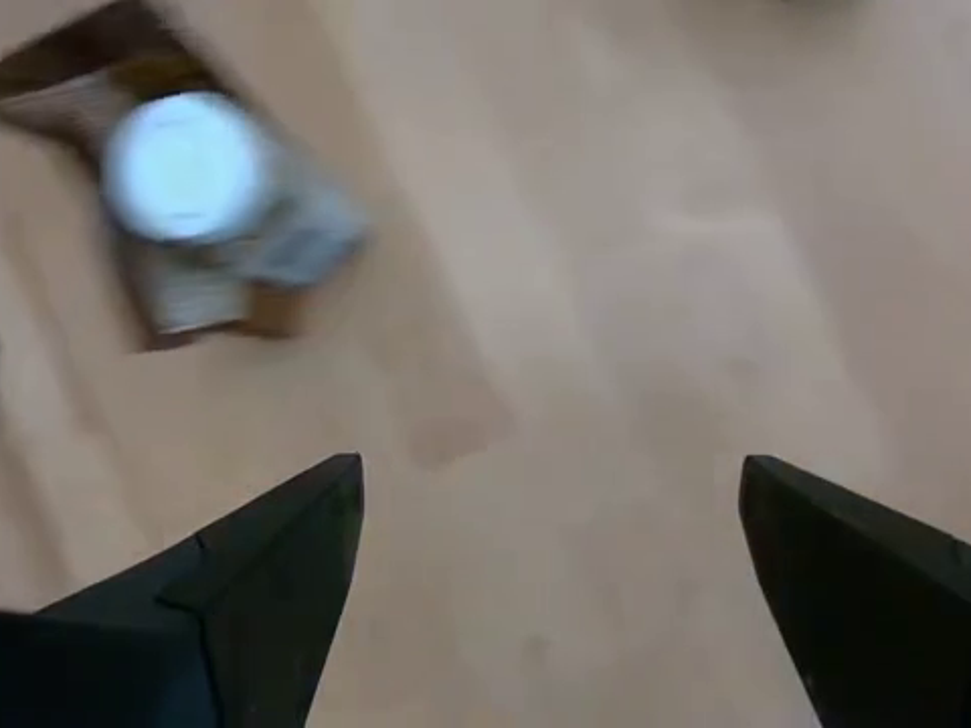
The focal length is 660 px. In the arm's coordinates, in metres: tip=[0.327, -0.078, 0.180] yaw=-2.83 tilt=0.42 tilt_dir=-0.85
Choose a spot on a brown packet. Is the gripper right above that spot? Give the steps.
Brown packet: at (112, 61)
Going straight down, the gripper lands at: (587, 420)
Offset right in the image ≈ -0.139 m
Offset up in the image ≈ 0.114 m
Image right, in the arm's axes = (cos(yaw), sin(yaw)) = (cos(-2.83), sin(-2.83)) = (-0.952, -0.307)
Image up, in the arm's axes = (-sin(yaw), cos(yaw)) = (0.307, -0.952)
Move = offset right × image right + offset up × image up = -0.139 × (-0.952, -0.307) + 0.114 × (0.307, -0.952) = (0.167, -0.066) m
New position = tip + move = (0.327, -0.078) + (0.167, -0.066) = (0.494, -0.144) m
Distance to move = √(0.167² + (-0.066)²) = 0.180 m
Lined up (within 0.02 m)? 0.180 ≥ 0.02, so no
